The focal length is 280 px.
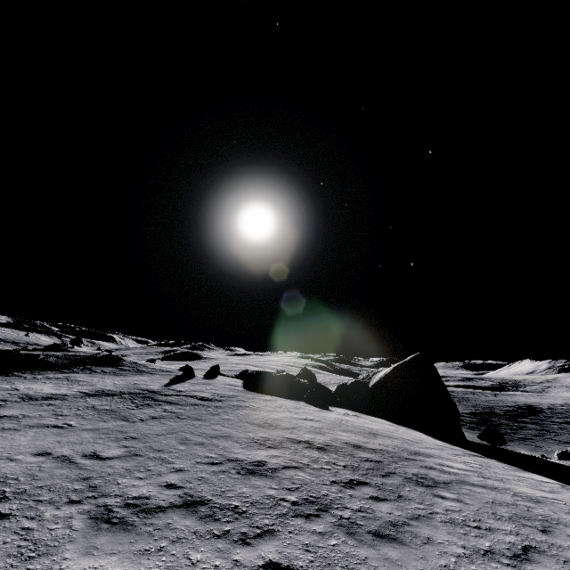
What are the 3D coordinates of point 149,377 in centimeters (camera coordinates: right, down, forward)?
(-1395, 947, 2928)

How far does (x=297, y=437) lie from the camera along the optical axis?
44.1ft

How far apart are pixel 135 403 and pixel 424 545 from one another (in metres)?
17.4

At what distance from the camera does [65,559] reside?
201 inches

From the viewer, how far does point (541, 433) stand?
41.1 meters

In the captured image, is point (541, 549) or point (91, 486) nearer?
point (541, 549)

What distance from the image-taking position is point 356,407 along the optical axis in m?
26.9

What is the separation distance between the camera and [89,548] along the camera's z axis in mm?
5434

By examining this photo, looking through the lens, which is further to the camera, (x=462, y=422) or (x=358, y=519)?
(x=462, y=422)

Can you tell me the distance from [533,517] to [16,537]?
1227 cm

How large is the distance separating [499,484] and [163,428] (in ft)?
44.8

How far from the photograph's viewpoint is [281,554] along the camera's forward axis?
221 inches

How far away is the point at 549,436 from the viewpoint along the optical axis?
39906mm

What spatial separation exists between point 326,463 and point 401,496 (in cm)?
291

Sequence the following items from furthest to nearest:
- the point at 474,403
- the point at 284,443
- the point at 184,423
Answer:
the point at 474,403 > the point at 184,423 > the point at 284,443

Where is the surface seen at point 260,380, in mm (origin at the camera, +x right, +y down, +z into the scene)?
(-2753, 10760, 32031)

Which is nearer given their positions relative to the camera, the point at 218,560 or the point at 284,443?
the point at 218,560

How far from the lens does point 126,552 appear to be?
5387 mm

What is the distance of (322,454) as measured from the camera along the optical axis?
11.5 metres

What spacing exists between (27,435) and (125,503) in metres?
7.74

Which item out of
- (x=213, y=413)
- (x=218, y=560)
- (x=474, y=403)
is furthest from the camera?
(x=474, y=403)

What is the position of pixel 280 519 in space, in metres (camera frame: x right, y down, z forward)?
(-0.12, 5.58, 6.77)

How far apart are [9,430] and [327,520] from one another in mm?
13359
